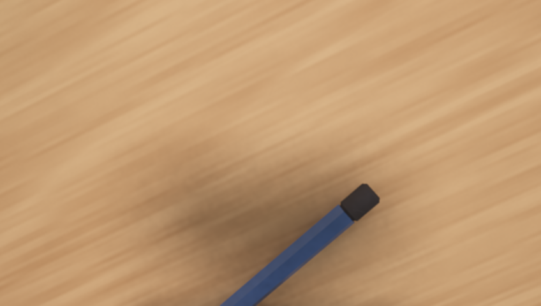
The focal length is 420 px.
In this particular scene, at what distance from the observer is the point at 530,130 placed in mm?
127

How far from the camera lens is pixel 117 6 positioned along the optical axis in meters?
0.127

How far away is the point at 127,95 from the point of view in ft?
0.429

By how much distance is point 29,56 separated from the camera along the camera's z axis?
13.0cm

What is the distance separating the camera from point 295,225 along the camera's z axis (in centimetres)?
13.3

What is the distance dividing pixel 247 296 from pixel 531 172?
3.77 inches

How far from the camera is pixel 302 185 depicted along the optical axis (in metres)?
0.132

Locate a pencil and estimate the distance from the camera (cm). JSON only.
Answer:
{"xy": [305, 247], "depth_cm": 12.7}

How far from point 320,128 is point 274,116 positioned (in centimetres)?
1.5

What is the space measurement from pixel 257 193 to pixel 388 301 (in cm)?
5.5

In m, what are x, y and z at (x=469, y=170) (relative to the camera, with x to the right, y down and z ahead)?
(0.062, 0.005, 0.129)

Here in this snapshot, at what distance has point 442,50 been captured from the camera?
0.410ft

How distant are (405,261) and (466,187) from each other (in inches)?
1.18

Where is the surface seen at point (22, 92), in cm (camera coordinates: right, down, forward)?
(-7.9, -1.9, 13.2)

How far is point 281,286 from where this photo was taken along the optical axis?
13.6 cm
